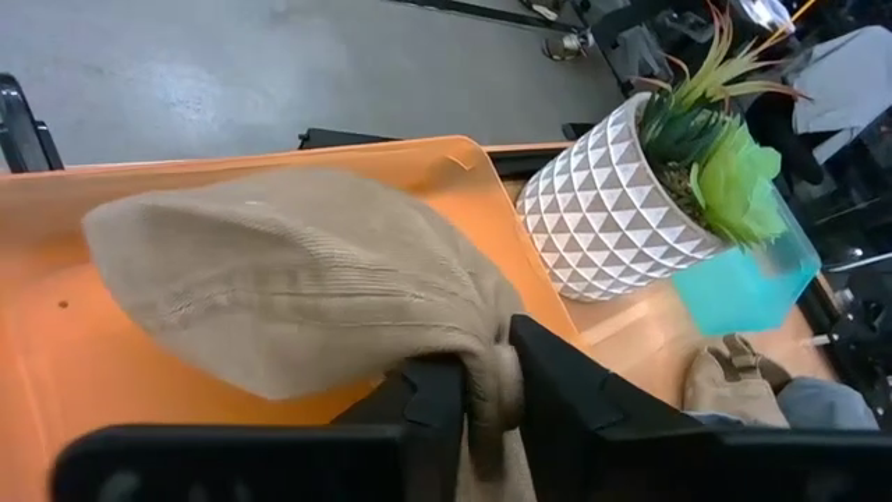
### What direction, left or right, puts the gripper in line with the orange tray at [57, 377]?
left

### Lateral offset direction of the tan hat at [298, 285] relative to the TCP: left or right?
left

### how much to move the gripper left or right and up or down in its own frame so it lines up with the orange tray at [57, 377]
left 0.174 meters and down 0.056 meters

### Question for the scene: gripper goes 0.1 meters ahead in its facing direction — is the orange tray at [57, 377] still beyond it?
nope

